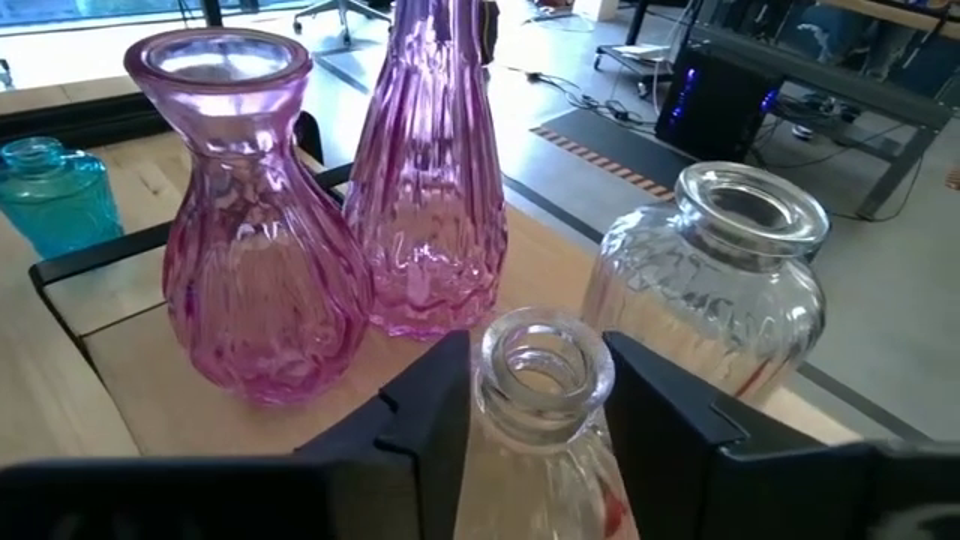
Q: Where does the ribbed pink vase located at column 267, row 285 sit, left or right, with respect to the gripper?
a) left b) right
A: a)
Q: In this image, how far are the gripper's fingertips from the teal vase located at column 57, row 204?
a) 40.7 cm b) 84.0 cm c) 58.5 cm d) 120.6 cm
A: a)
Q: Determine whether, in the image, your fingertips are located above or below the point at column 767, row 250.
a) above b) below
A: b)
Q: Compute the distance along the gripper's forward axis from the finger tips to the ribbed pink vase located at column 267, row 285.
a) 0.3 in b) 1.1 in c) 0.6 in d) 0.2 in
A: b)
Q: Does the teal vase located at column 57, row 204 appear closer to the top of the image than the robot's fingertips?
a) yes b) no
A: a)
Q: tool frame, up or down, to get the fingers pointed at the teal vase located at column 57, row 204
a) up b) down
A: b)
